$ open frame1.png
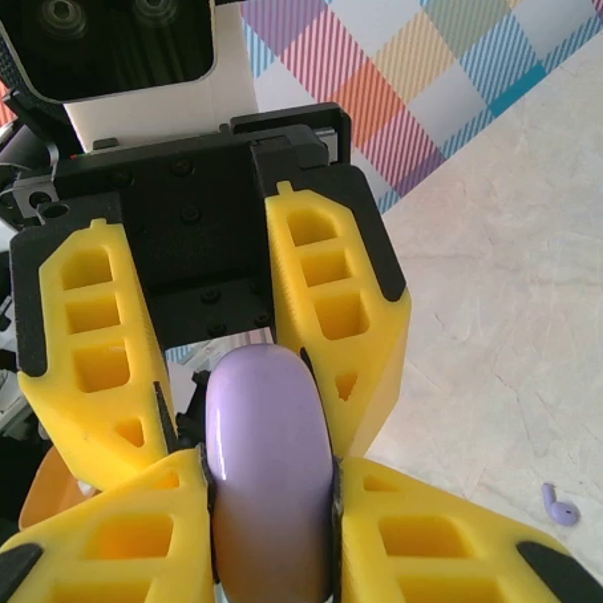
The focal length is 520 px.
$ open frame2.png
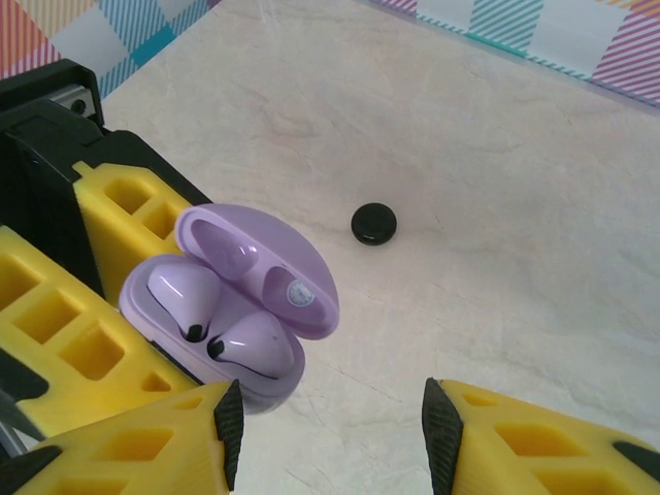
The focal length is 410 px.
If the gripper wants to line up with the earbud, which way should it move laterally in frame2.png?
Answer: left
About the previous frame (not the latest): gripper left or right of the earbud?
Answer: left
